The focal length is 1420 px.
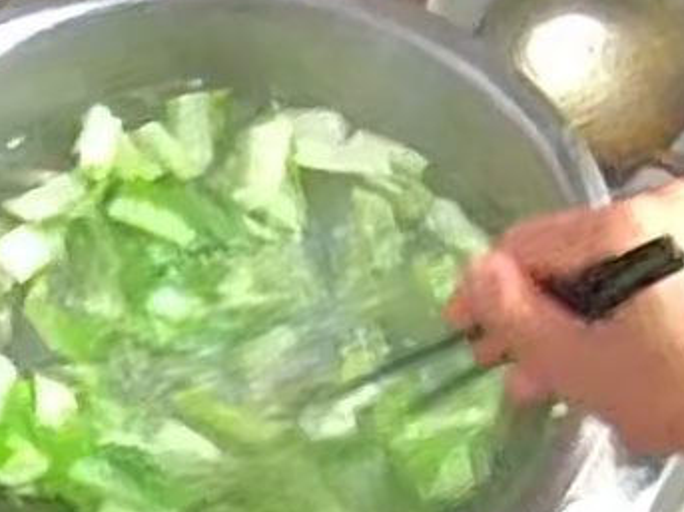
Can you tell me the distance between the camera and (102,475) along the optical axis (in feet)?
1.89

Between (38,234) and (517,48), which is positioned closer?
(38,234)

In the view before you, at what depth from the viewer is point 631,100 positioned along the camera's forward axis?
0.84 metres

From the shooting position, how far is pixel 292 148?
673 millimetres

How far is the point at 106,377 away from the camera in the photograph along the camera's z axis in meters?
0.60

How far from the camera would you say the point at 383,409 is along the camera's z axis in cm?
59.9

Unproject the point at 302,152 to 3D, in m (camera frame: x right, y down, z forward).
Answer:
(-0.019, -0.049, 0.673)

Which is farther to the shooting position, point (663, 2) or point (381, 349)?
point (663, 2)

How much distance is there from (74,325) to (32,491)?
0.08 meters

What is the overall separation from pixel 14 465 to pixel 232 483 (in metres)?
0.09

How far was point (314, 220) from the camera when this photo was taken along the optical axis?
66.1 cm

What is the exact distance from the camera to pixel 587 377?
44.2 cm

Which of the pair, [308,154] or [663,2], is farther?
[663,2]

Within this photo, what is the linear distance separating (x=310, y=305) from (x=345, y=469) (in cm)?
8.7

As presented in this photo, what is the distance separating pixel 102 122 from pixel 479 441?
0.23m

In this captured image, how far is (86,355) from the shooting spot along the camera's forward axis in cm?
60.1

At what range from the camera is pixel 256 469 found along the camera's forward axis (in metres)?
0.58

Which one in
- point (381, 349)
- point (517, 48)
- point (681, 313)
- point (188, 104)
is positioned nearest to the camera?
point (681, 313)

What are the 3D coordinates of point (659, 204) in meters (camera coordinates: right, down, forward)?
(0.093, -0.015, 0.436)

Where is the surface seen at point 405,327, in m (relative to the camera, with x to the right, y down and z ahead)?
(0.028, 0.032, 0.634)

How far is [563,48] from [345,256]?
24.9 cm

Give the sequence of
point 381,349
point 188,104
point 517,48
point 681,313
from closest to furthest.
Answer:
point 681,313
point 381,349
point 188,104
point 517,48

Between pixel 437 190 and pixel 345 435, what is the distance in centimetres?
14.1
